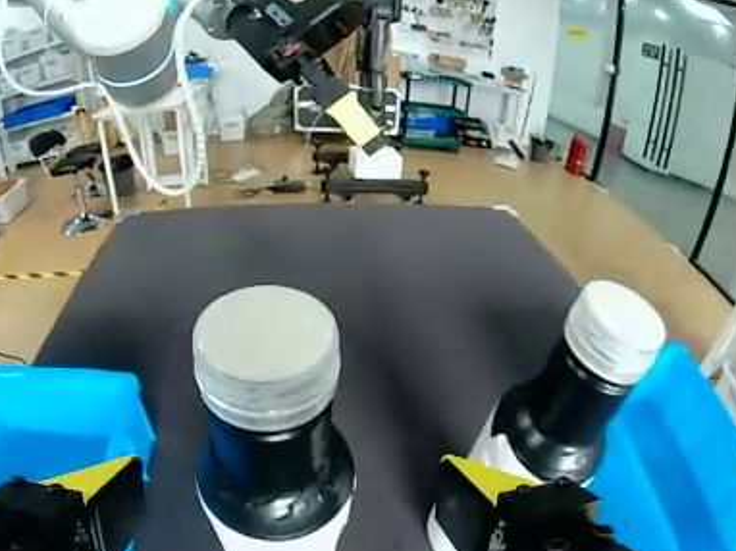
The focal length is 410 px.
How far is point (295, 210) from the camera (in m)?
0.62
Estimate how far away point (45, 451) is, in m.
0.27
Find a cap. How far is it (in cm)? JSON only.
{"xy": [264, 338], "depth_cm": 10.1}
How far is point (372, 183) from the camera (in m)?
2.33
